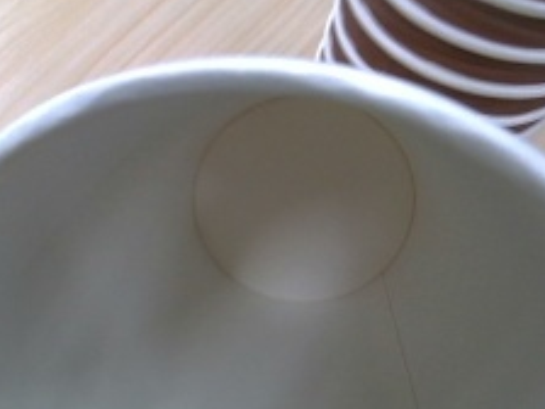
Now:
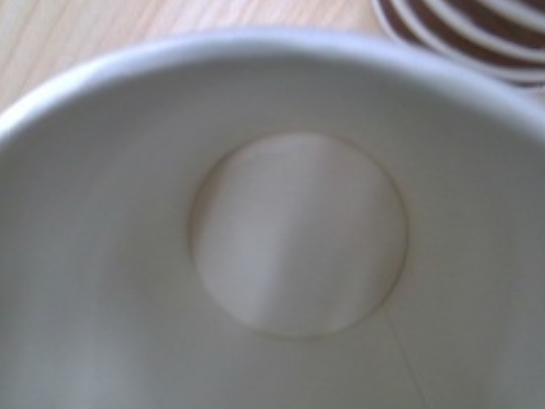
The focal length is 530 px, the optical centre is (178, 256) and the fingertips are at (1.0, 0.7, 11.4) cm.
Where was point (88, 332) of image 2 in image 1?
[97, 316]
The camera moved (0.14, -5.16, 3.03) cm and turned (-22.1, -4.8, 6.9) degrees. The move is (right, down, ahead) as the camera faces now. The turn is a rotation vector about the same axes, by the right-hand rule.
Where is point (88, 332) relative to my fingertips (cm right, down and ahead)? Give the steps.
Match in image 1: (97, 316)
Lens distortion: small
Without the rotation = (97, 316) rotated by (22.1, 4.8, -6.9) degrees = (136, 115)
Parallax in y = 115 − 332 = -217 px
Pixels from centre = 115 − 256 = -141 px
Depth = (focal length × move down − pixels from centre × move ahead) ÷ parallax = (530 × (-5.16) − (-141) × 3.03) ÷ (-217) = (-2734.8 − (-427.23)) ÷ (-217) = -2307.57 ÷ (-217) = 10.6 cm
Right of the camera = (x − centre x) × depth ÷ focal length = (88 − 178) × 10.6 ÷ 530 = -1.8 cm
Down from the camera = (y − centre y) × depth ÷ focal length = (332 − 256) × 10.6 ÷ 530 = 1.5 cm
Offset = (right, down, depth) − fingertips = (-1.8, 1.5, 10.6) − (1.0, 0.7, 11.4) = (-2.8, 0.8, -0.8) cm
Is that point where the fingertips would close? maybe
